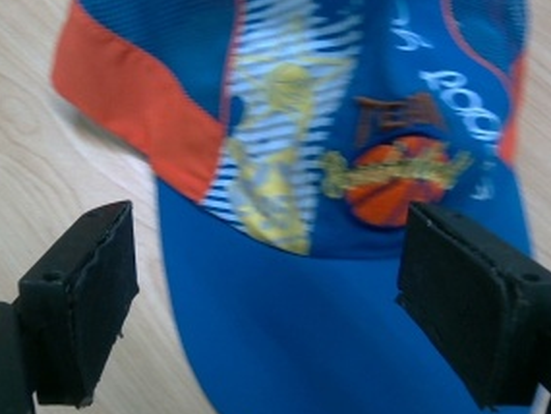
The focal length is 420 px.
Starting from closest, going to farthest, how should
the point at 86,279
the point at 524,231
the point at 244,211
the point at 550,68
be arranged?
the point at 86,279 < the point at 244,211 < the point at 524,231 < the point at 550,68

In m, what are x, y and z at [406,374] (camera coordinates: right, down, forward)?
(0.044, 0.057, 0.148)

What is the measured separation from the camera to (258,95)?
134 mm

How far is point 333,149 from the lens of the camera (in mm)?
123

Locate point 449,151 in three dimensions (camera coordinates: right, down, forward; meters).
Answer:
(0.049, -0.016, 0.125)

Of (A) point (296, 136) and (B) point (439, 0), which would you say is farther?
(B) point (439, 0)

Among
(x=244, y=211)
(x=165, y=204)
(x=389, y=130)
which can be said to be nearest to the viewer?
(x=389, y=130)

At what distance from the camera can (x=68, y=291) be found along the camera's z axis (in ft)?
0.207

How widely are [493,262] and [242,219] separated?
0.290ft

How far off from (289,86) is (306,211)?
4.0 cm

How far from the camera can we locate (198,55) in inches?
5.87

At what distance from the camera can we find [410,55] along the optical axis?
0.477 ft

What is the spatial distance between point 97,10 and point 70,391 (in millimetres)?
135

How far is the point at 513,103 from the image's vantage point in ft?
0.507

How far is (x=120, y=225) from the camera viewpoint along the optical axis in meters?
0.088

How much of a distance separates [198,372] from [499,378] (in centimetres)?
10.9

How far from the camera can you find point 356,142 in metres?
0.119

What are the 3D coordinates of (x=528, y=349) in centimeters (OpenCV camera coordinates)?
(4.0, 2.3, 7.1)

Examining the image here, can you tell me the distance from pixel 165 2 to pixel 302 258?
10.3 centimetres

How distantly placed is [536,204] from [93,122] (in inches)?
8.10

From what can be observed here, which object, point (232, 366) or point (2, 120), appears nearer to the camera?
point (232, 366)

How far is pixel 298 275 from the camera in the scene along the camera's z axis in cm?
14.6

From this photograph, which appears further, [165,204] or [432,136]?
[165,204]
